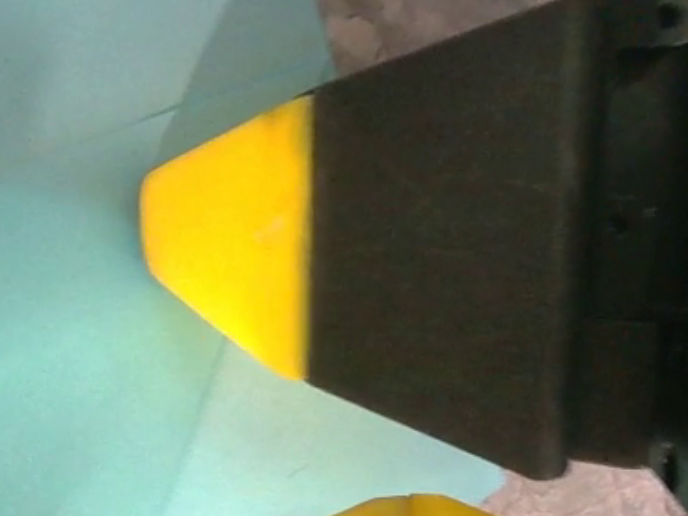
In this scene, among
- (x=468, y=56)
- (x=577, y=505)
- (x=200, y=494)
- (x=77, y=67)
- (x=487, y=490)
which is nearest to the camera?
(x=468, y=56)

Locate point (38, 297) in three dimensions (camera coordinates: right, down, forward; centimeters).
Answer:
(-4.5, 0.6, 11.1)

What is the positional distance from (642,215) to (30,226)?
0.279ft

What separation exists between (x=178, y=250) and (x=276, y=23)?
47 millimetres

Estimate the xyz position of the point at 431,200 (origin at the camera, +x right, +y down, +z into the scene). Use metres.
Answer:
(0.010, -0.007, 0.085)

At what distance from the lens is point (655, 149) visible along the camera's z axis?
0.09m

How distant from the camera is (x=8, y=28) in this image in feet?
0.34

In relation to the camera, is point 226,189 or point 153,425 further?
point 153,425

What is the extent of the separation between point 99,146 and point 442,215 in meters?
0.06

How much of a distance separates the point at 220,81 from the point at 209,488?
0.07 meters

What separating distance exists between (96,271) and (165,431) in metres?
0.03

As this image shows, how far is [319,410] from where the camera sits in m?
0.14

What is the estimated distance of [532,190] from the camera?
0.08 m

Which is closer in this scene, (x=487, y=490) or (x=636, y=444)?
(x=636, y=444)

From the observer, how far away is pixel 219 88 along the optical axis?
124mm

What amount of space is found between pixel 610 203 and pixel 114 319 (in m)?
0.08

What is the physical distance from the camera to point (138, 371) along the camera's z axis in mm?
122

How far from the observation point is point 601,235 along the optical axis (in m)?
0.09

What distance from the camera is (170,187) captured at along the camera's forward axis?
0.11m

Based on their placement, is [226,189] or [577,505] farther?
[577,505]

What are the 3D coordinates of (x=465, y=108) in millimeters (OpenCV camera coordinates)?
(14, -17, 83)

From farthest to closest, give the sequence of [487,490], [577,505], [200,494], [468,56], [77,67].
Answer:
[577,505], [487,490], [200,494], [77,67], [468,56]

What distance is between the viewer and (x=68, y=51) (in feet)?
0.36
